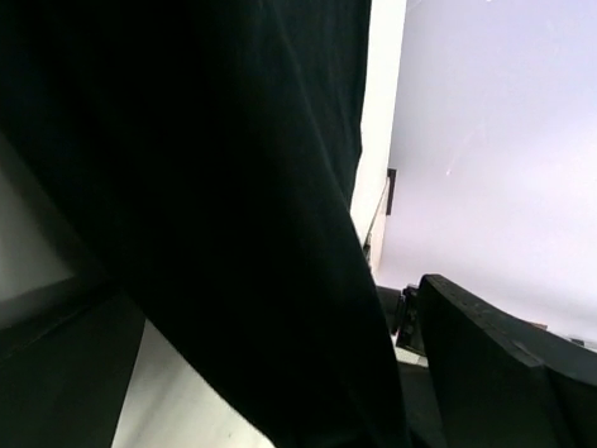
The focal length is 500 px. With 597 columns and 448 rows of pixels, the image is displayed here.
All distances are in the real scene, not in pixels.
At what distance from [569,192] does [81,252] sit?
86.0 centimetres

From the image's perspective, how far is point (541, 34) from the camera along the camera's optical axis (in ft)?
2.35

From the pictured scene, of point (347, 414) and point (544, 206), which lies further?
point (544, 206)

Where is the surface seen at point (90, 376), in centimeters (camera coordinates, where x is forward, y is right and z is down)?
(11.2, -4.7, 3.5)

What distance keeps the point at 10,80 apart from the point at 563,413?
105 millimetres

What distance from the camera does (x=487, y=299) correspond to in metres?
0.96

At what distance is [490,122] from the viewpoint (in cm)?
80.4

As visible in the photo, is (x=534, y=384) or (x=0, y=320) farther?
(x=0, y=320)

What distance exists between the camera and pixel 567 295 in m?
0.89

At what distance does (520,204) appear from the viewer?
2.811ft

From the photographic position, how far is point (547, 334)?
95 mm

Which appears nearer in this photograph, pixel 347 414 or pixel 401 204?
pixel 347 414

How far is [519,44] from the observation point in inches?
28.81

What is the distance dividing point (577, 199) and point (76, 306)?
87.4 cm

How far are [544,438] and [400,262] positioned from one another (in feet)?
3.10

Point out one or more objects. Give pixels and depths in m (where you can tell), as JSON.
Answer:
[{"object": "black t-shirt", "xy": [192, 167]}, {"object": "pale wall", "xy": [558, 143], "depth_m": 0.788}]

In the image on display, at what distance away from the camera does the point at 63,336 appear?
0.10 m

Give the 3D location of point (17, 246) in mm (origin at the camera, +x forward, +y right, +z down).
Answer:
(104, -60, 5)
